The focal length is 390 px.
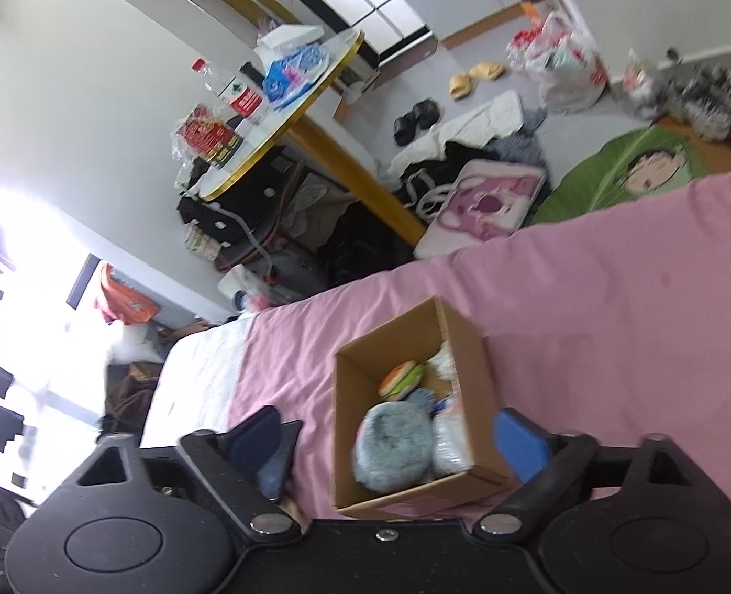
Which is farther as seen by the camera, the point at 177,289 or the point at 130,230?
the point at 177,289

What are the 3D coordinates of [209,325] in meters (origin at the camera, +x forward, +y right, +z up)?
(1.911, -0.810, -0.140)

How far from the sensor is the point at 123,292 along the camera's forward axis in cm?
184.0

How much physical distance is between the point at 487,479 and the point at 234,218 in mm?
1200

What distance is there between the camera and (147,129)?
137.0cm

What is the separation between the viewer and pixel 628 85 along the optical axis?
867mm

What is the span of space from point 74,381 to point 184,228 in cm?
149.2

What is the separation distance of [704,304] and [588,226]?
0.558 feet

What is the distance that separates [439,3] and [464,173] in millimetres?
1511

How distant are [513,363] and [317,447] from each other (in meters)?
0.317

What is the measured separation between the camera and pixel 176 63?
119.0cm

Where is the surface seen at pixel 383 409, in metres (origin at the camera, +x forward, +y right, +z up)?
(0.384, 0.017, -0.113)

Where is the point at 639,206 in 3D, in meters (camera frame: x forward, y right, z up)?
(0.360, 0.312, 0.110)

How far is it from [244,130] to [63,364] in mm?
2150

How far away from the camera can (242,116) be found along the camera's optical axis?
821 millimetres

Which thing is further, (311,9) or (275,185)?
(311,9)

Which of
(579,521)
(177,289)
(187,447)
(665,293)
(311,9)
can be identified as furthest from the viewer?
(311,9)

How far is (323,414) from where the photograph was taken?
577 millimetres

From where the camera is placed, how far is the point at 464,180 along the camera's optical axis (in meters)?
1.162

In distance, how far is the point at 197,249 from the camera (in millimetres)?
1485

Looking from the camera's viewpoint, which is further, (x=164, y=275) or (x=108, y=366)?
(x=108, y=366)

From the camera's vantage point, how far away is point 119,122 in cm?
127.4

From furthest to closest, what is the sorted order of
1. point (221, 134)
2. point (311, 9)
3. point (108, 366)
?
1. point (311, 9)
2. point (108, 366)
3. point (221, 134)
